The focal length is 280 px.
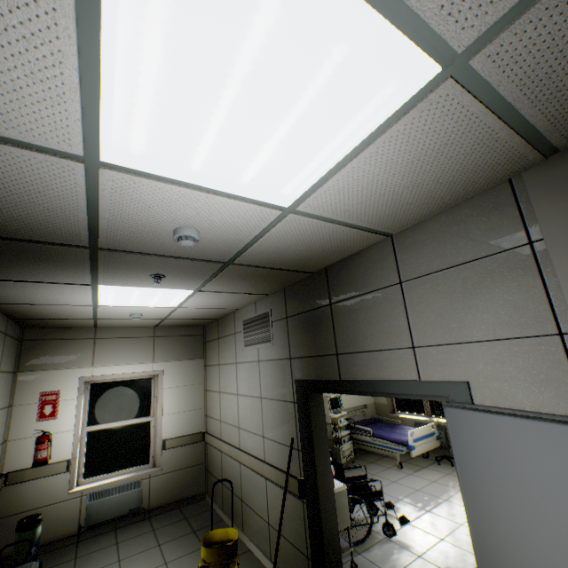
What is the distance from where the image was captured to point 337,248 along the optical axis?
2.44 metres

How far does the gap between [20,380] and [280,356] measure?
14.1 ft

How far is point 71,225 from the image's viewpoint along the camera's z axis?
1.69m

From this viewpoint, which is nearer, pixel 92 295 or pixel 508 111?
pixel 508 111

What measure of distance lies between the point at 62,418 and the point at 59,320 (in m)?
1.69

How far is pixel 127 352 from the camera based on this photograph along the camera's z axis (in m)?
5.39

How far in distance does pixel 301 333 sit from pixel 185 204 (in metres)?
2.07

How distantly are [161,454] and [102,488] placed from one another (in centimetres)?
95

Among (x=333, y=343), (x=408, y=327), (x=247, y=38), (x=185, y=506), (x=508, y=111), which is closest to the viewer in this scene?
(x=247, y=38)

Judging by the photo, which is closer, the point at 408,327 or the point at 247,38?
the point at 247,38

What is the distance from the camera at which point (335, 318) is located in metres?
2.77

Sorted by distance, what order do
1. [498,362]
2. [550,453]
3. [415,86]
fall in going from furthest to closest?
1. [498,362]
2. [550,453]
3. [415,86]

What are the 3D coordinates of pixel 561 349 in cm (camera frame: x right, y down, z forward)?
(137, 32, 140)

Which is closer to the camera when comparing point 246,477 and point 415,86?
point 415,86

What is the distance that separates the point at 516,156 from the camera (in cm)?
142

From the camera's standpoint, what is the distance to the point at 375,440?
6.46 m

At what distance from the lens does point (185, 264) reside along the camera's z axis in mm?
2465

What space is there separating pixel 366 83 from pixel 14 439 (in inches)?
248

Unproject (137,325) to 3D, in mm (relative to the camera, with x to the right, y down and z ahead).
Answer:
(-2770, 778, 5355)

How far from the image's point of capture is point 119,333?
541 cm

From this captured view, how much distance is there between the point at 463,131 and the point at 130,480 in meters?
6.47

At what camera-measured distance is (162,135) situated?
1102mm

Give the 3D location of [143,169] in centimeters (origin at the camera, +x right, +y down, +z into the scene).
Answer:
(-63, -52, 127)
